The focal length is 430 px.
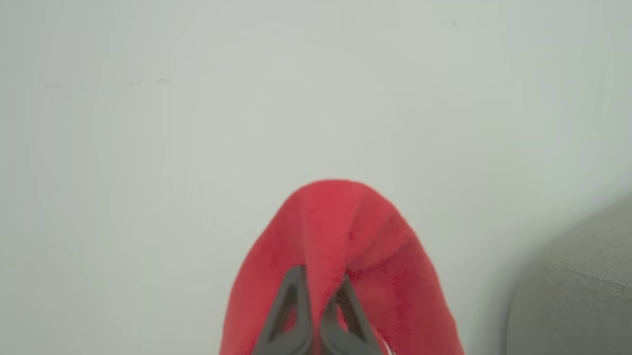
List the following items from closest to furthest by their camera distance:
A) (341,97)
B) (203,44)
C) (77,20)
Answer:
(77,20)
(203,44)
(341,97)

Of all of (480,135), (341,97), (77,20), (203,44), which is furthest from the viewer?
(480,135)

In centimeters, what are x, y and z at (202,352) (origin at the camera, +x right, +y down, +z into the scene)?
(-11.0, 17.0, 39.1)

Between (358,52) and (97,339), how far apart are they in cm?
35.5

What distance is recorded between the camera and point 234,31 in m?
0.370

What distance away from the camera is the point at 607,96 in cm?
58.6

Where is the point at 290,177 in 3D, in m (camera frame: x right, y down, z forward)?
(-0.025, 0.001, 0.408)

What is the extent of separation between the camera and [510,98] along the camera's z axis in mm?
509

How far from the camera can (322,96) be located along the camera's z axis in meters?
0.410

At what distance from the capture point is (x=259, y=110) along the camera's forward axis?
0.387 m

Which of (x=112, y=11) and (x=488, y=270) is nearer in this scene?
(x=112, y=11)

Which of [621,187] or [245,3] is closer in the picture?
[245,3]

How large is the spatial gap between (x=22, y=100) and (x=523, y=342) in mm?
563

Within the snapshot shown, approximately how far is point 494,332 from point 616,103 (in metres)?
0.373

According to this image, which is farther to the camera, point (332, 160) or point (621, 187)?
point (621, 187)

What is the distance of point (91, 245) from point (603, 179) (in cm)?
67.0

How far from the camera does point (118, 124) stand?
340mm

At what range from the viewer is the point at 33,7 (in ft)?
1.012

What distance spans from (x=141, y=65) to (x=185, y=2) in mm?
62

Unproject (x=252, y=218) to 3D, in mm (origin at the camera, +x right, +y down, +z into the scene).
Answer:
(-61, 39, 396)

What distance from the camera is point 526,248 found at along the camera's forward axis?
563 mm

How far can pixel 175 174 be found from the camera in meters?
0.363

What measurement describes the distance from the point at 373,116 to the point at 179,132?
0.190 meters
